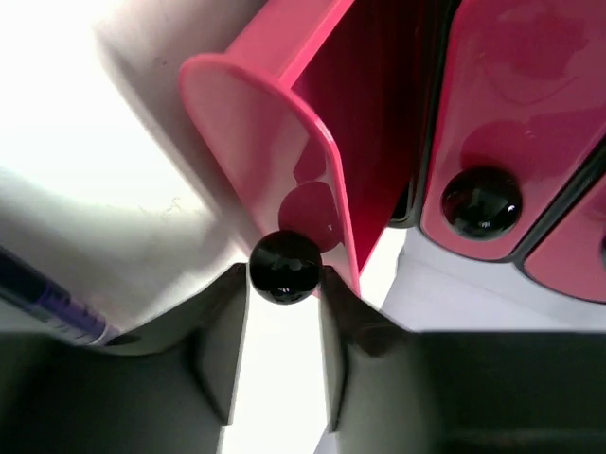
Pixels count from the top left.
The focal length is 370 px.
Q: distance from camera to the spot at 292,191?
A: 12.2 cm
Q: What depth does the camera see the spot at 15,131 at?
A: 8.1 cm
Q: The spot at 101,25 from the spot at 138,206, distance?
A: 5.2 cm
Q: which one is more distant the spot at 101,25 or the spot at 138,206
A: the spot at 138,206
